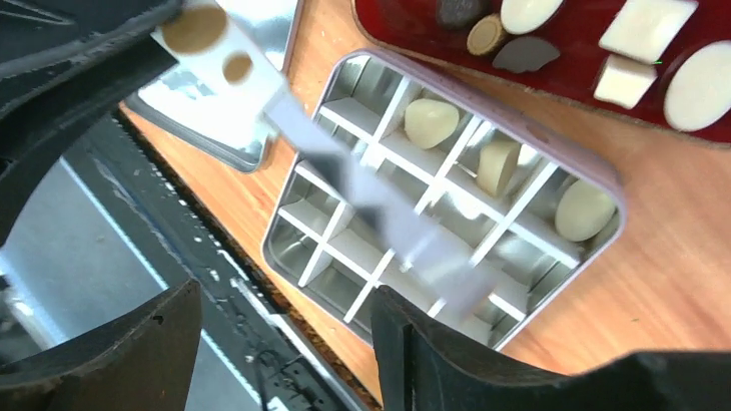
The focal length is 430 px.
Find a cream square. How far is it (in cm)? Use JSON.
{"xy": [626, 79], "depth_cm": 20.6}
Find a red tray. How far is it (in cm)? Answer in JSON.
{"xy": [396, 20], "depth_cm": 27.9}
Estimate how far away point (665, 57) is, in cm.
21.9
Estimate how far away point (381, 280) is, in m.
0.304
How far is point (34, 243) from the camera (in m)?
0.679
